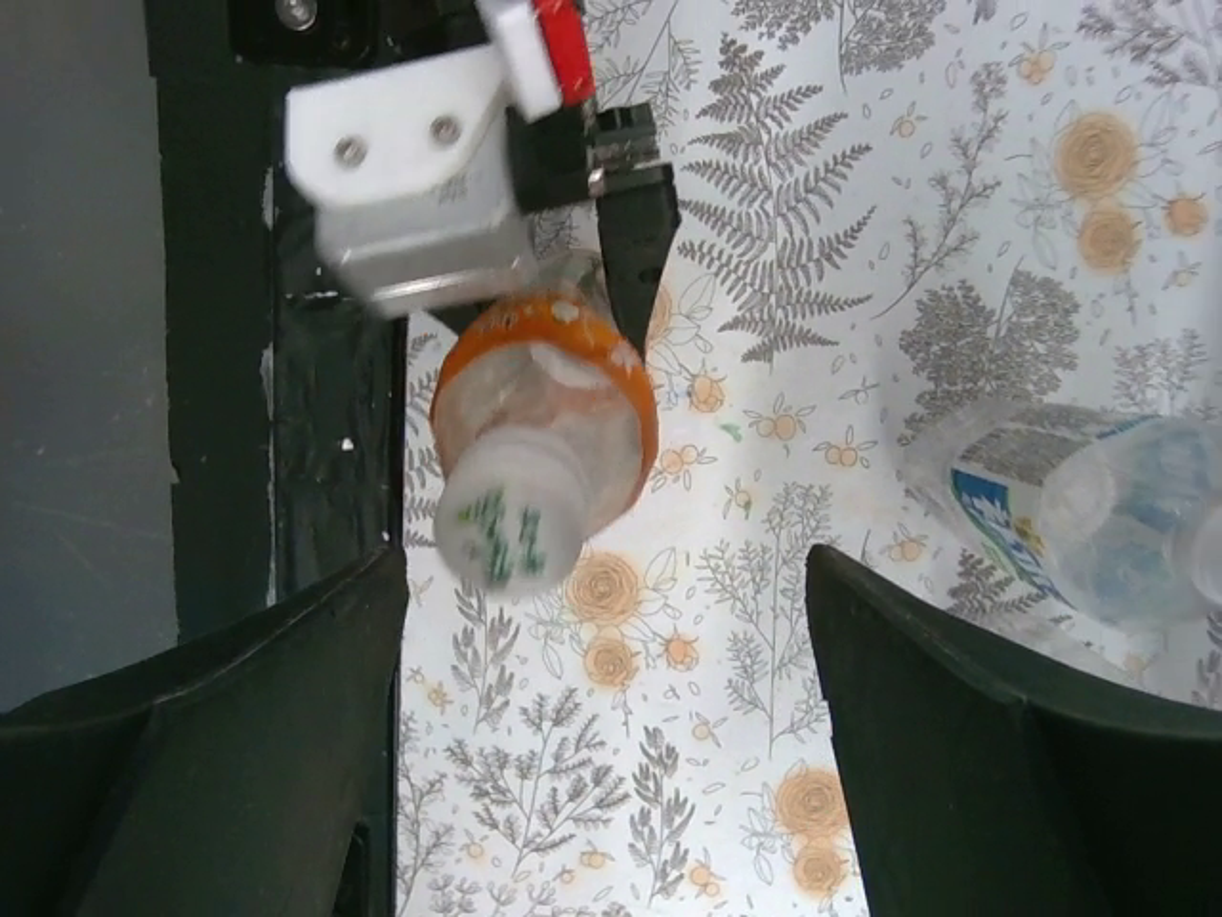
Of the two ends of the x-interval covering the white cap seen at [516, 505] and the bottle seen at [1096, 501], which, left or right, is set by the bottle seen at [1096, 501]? right
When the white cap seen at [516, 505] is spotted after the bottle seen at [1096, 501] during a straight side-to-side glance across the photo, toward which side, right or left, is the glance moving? left
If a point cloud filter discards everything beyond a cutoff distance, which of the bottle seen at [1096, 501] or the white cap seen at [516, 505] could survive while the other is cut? the white cap
